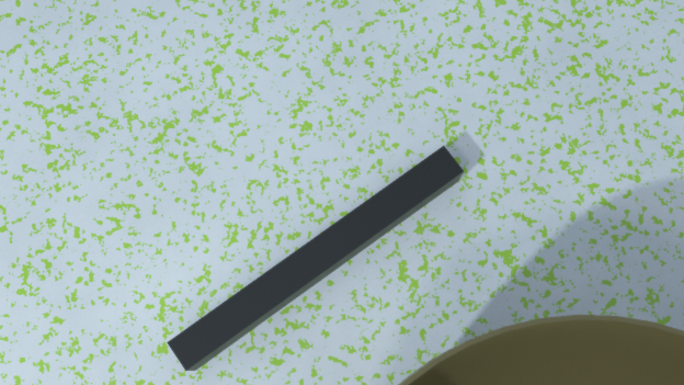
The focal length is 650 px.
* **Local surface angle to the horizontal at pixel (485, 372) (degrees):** 61
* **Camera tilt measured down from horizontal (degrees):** 75
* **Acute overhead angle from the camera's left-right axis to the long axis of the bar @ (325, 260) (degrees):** 36
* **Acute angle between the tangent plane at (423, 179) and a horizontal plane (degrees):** 0
